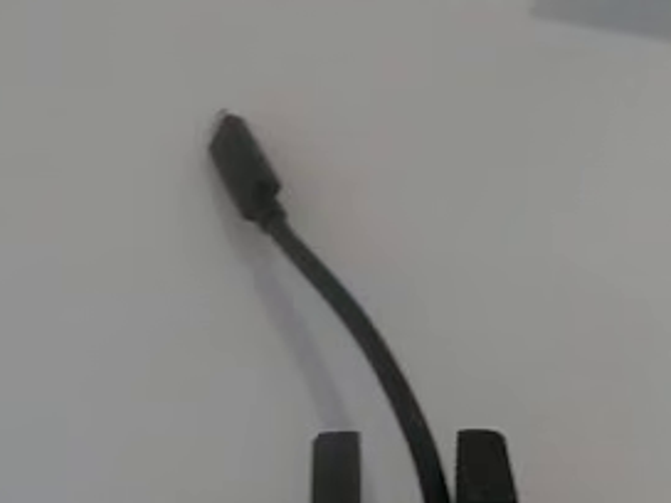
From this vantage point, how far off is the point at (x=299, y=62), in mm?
260
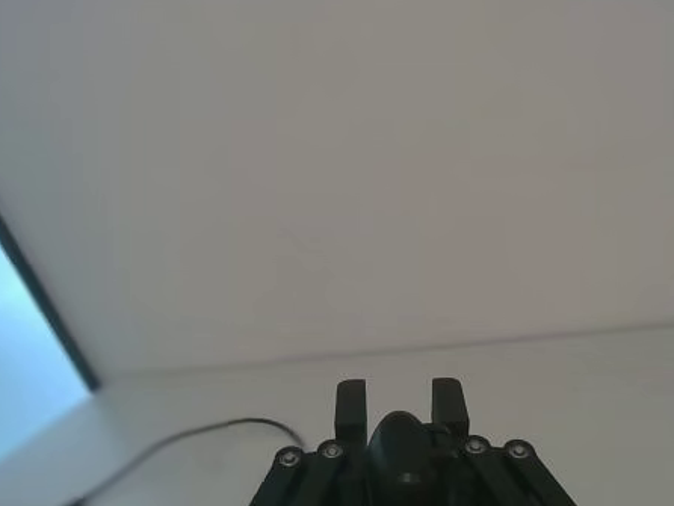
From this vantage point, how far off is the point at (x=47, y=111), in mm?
810
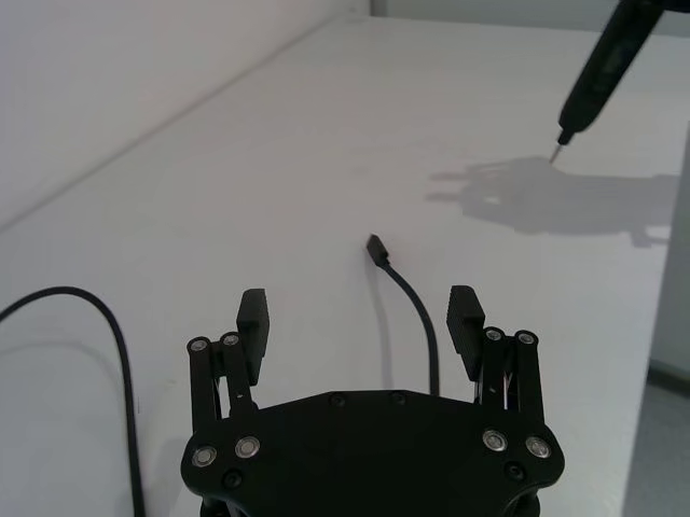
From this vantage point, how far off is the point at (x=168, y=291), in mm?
295
